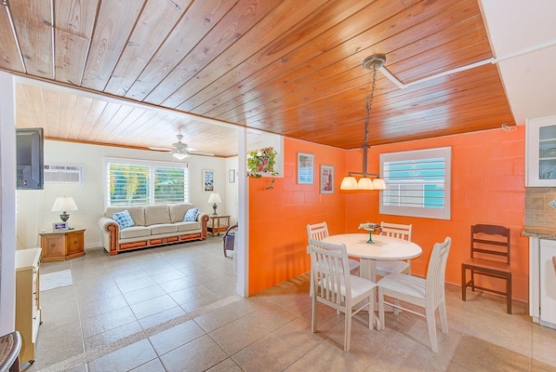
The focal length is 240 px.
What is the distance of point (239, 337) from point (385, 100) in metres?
2.50

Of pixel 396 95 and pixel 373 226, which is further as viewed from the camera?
pixel 373 226

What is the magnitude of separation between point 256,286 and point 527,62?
10.6 ft

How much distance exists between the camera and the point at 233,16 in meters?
1.13

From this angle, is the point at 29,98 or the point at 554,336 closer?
the point at 554,336

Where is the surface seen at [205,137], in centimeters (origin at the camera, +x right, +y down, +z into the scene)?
(-132, -90, 450)

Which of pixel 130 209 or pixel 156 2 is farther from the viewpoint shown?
pixel 130 209

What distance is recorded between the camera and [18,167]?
5.99ft

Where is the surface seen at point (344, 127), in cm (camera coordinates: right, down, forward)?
(84, -74, 306)

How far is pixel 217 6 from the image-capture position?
1068 millimetres

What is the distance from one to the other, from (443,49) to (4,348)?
2841 mm

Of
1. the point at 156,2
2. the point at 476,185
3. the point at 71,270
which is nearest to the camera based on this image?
the point at 156,2

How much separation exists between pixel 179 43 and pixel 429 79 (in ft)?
5.34

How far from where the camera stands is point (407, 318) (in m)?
2.50

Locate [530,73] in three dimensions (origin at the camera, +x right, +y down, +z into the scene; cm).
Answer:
(168, -74, 159)

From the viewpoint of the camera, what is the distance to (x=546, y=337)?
2130 mm

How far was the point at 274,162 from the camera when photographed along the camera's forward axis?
11.1ft

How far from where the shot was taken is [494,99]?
2070 millimetres

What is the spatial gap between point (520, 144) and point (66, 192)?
25.0ft

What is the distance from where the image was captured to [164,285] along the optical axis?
3397 millimetres

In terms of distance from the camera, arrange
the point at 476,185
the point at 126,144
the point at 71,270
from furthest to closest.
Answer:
the point at 126,144 → the point at 71,270 → the point at 476,185

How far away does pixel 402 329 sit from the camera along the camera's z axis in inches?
90.7

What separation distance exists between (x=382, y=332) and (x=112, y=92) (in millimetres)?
3215
